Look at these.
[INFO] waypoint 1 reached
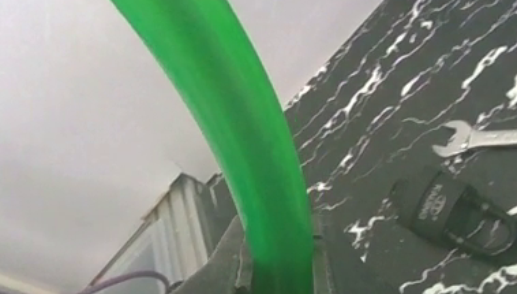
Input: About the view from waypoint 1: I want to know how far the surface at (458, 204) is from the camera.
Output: Looks like 46 cm.
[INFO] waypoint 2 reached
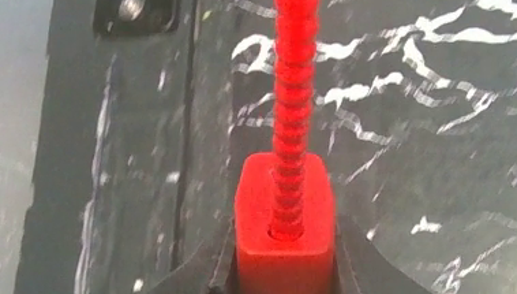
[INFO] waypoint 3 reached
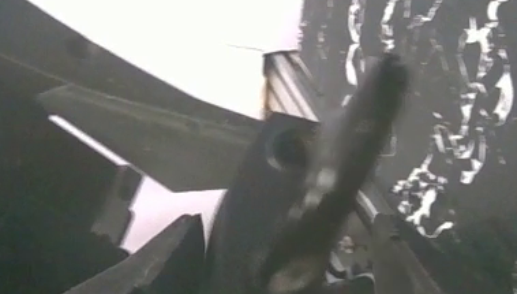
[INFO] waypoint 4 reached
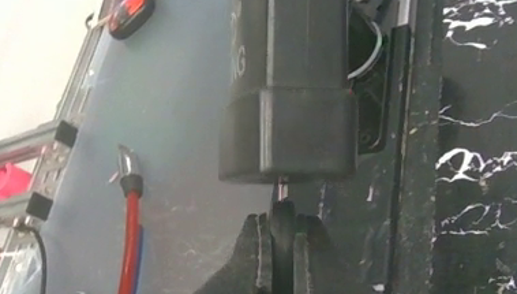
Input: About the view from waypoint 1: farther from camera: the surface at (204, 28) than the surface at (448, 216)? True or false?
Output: false
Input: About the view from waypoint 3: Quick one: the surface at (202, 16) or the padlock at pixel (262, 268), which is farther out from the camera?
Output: The more distant is the surface at (202, 16).
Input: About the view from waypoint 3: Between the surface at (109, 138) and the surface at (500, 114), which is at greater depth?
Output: The surface at (500, 114) lies farther out.
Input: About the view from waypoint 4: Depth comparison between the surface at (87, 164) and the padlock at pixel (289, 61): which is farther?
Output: The farther one is the surface at (87, 164).
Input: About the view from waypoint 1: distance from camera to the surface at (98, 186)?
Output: Roughly 84 cm.
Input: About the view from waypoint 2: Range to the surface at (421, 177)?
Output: 37 cm or so.
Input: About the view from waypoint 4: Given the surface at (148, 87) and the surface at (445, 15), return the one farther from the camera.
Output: The surface at (148, 87), I'd say.
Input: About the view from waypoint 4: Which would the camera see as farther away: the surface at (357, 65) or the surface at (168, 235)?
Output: The surface at (168, 235) is further.
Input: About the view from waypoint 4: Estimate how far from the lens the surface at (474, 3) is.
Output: The surface at (474, 3) sits about 48 cm away.
